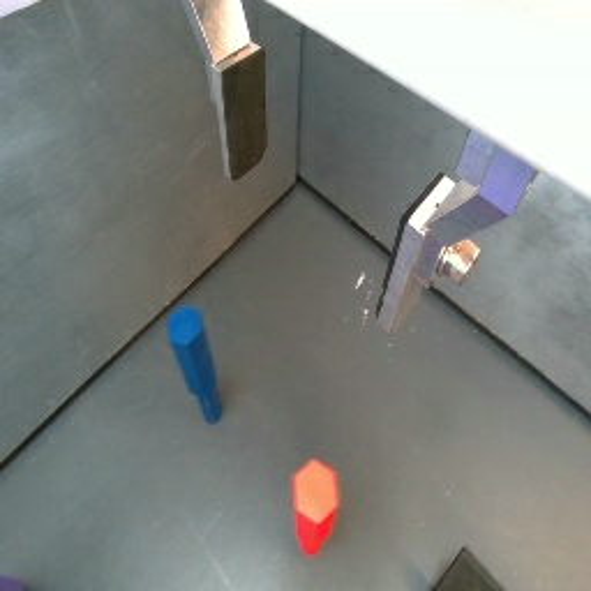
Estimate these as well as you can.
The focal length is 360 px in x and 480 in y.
Question: How far back from the lens is point (208, 218)? No need to be exact.
Answer: 36 cm.

Question: So how far away from us is point (342, 338) in this picture? No need to be exact.
Answer: 33 cm.

Question: What distance separates point (167, 211) from the camera? No need to be exact.
Answer: 34 cm.

